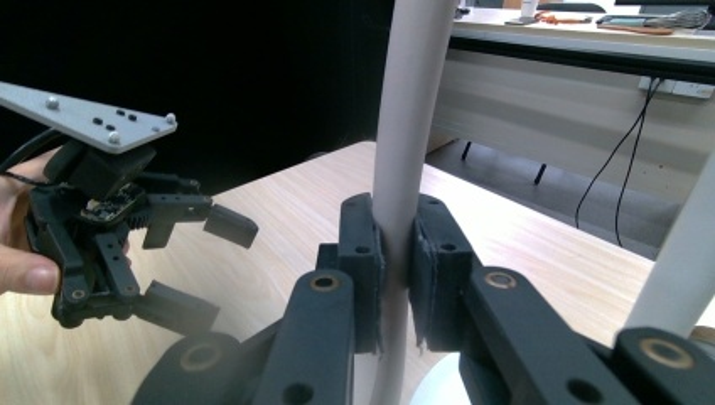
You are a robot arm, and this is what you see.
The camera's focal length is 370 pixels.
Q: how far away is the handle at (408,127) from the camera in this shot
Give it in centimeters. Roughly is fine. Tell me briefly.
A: 7 centimeters or so.
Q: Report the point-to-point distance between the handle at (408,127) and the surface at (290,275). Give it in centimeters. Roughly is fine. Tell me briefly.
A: Close to 35 centimeters.
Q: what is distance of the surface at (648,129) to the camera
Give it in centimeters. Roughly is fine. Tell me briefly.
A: The surface at (648,129) sits about 117 centimeters away.
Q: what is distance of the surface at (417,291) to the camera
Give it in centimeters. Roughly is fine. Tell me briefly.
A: Around 8 centimeters.
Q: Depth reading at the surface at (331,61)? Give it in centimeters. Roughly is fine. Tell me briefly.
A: 117 centimeters.
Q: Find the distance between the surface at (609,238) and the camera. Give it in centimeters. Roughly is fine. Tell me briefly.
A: The surface at (609,238) sits about 133 centimeters away.
